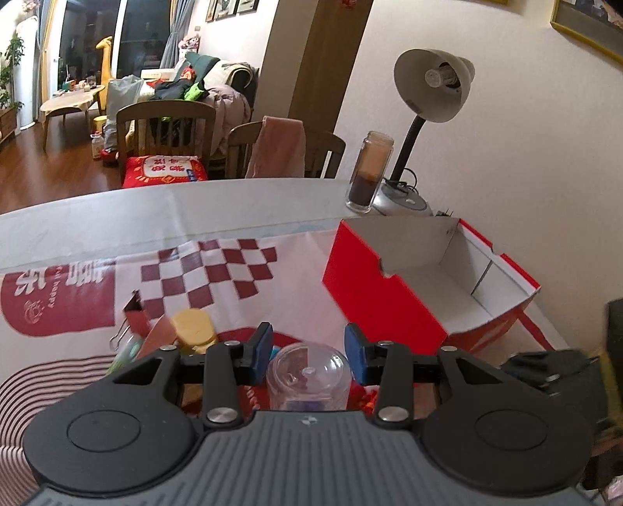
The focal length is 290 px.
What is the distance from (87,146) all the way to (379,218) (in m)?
3.06

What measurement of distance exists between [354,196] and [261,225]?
8.92 inches

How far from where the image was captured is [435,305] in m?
0.44

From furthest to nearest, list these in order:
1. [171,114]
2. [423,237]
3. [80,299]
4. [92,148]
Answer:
[92,148]
[171,114]
[423,237]
[80,299]

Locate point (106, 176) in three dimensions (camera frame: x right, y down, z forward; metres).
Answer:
(-1.571, -0.642, 1.804)

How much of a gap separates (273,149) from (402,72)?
2.061ft

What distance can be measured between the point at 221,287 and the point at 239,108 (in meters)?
1.68

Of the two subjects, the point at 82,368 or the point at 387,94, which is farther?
the point at 387,94

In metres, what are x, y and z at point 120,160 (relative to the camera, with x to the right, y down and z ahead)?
(-0.812, -0.428, 1.019)

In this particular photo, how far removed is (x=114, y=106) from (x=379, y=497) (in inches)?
101.47

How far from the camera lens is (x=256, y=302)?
36.9 cm

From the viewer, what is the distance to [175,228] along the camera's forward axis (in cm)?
44.9

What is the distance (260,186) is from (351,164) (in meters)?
0.63

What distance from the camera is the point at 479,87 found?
610mm

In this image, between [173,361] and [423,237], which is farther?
[423,237]

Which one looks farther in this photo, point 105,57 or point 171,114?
point 105,57

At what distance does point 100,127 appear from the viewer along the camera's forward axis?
2.24 meters

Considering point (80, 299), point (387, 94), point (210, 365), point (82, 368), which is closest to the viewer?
point (210, 365)

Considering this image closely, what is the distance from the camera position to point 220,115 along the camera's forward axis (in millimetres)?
1617

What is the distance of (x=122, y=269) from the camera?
35.2 centimetres

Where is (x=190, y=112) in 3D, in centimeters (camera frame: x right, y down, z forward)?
(-50.3, -62.7, 106.1)

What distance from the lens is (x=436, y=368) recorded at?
8.9 cm

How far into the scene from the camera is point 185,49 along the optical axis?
10.641ft
